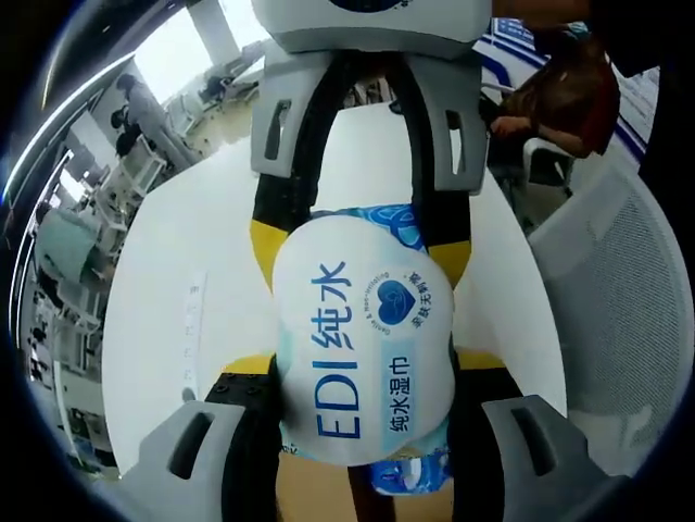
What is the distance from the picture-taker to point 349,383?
0.078 metres

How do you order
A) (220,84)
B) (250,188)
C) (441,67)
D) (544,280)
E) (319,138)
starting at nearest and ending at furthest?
1. (441,67)
2. (319,138)
3. (544,280)
4. (250,188)
5. (220,84)

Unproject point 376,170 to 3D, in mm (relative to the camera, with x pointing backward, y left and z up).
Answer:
(-414, -35, 154)

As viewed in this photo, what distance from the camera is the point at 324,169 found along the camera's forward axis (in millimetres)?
442

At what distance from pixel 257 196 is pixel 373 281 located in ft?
0.211

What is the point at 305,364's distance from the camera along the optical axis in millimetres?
82

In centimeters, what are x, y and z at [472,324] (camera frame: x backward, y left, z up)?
(-26.0, -14.8, -9.3)

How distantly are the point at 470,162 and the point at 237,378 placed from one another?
129mm

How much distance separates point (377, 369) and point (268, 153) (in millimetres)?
100

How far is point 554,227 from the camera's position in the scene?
24.6 cm

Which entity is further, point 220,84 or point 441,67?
point 220,84

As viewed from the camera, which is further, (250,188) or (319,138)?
(250,188)

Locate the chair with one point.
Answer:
(608, 326)

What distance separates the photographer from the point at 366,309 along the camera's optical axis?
85 mm

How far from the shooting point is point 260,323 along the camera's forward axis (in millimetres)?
311

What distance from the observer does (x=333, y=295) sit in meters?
0.088

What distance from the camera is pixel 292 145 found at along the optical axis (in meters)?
0.086

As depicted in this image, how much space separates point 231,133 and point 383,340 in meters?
3.327
